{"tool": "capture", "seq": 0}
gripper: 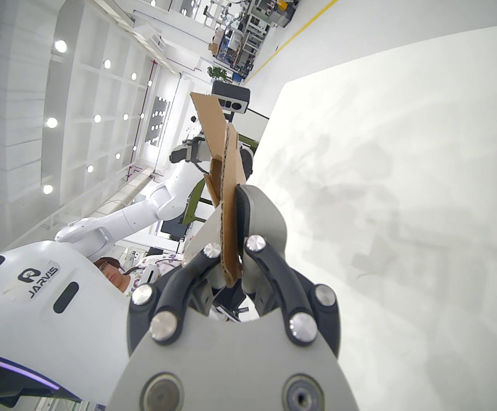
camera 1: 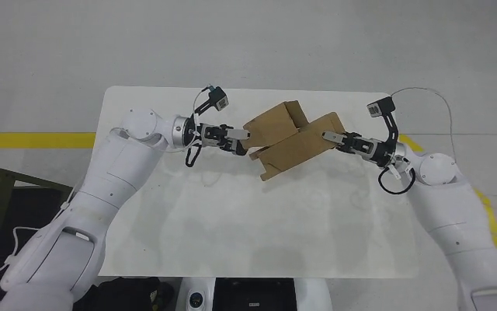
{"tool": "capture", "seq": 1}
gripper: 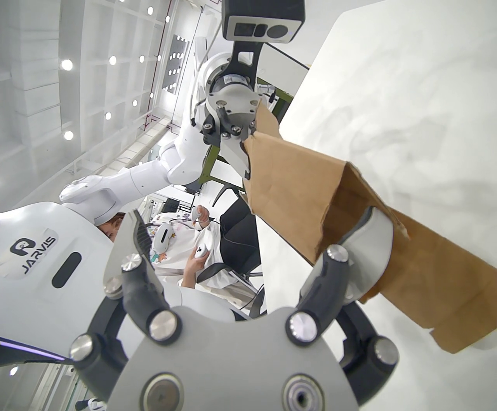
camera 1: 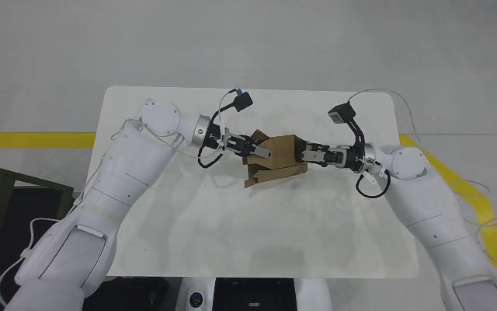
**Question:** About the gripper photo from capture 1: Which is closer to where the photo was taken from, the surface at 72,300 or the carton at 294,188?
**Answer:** carton at 294,188

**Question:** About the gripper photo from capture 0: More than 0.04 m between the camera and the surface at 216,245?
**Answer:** yes

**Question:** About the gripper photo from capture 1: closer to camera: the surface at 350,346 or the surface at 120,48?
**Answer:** surface at 350,346

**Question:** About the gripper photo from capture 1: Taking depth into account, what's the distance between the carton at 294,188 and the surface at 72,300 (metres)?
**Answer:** 0.43

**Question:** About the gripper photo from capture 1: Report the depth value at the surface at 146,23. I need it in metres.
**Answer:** 4.59

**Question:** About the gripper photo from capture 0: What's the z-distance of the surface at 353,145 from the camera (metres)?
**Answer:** 0.29

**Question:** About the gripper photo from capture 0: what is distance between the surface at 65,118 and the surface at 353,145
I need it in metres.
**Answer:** 5.45

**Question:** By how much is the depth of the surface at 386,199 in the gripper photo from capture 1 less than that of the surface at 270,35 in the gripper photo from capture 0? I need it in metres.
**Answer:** 3.20

